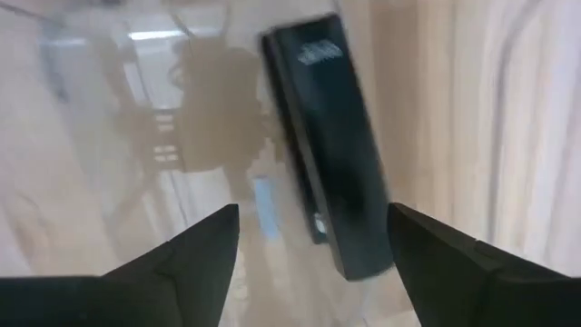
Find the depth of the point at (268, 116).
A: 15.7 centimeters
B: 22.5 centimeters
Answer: A
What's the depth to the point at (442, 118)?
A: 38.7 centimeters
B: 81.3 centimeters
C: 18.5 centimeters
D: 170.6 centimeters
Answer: C
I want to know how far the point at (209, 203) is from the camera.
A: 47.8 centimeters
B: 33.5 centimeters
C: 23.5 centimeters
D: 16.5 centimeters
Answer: D
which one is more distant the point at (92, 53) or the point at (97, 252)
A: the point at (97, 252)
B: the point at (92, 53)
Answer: A
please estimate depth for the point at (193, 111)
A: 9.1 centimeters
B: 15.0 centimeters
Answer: B
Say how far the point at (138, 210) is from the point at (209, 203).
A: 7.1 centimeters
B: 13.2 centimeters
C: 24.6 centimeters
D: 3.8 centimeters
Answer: D
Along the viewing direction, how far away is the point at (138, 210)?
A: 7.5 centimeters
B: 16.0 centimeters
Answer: B
